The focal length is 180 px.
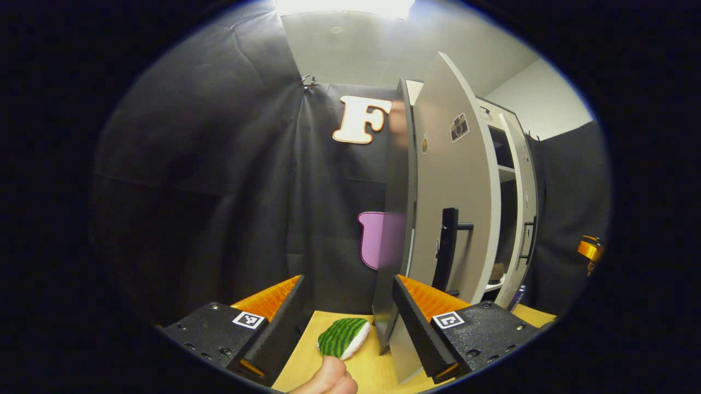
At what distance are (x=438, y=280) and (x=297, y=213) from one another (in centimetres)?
60.4

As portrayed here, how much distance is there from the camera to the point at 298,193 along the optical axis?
68.6 cm

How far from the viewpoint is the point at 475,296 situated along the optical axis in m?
0.121

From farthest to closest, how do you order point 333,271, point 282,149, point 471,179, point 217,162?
point 333,271 → point 282,149 → point 217,162 → point 471,179

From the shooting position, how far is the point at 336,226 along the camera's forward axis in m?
0.724

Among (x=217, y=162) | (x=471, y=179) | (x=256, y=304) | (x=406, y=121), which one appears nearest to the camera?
(x=256, y=304)

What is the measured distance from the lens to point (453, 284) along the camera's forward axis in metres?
0.168

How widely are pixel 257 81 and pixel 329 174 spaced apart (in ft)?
1.663

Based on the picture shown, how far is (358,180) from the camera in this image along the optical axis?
727 millimetres

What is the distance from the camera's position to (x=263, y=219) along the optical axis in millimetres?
524

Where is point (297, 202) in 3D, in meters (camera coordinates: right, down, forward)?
(-0.212, 0.011, 0.680)

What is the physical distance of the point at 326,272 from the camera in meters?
0.718

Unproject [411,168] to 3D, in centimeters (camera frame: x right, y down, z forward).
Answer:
(13.5, -7.8, 36.8)

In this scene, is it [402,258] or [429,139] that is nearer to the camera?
[429,139]

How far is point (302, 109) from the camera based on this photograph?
0.733 metres

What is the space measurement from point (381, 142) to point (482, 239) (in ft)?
2.218

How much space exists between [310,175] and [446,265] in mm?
667

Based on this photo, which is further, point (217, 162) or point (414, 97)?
point (414, 97)

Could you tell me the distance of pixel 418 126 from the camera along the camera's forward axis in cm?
36.2

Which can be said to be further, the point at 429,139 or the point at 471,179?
the point at 429,139

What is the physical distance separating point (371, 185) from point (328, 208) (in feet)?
0.680

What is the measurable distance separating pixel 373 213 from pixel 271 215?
1.309ft

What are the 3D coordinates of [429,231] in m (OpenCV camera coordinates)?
(0.139, 0.064, 0.282)
